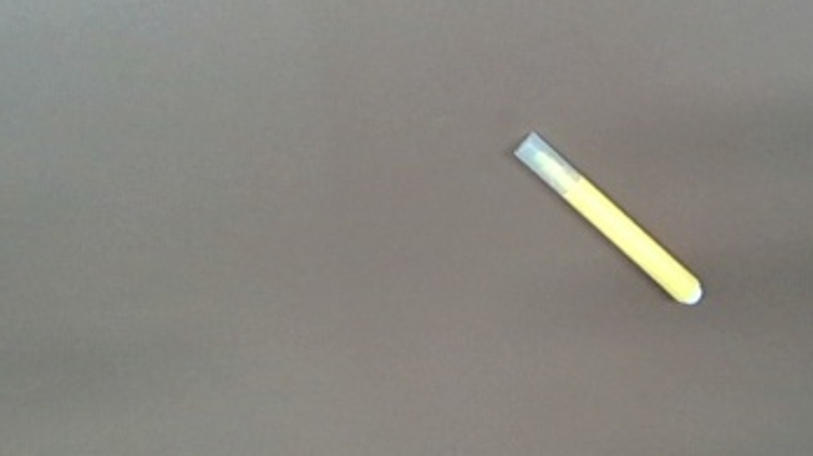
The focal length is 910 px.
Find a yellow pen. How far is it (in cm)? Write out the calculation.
Position in the image: (536, 153)
Opposite edges: (524, 143), (700, 301)
Size in the image = √((700 - 524)² + (301 - 143)²) = 237 px
Actual size ≈ 13.5 cm
Depth = focal length · actual size / size in the image = 910 · 13.5 / 237 = 51.8 cm
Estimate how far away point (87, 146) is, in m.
0.474
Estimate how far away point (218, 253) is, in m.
0.494
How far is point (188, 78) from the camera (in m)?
0.468
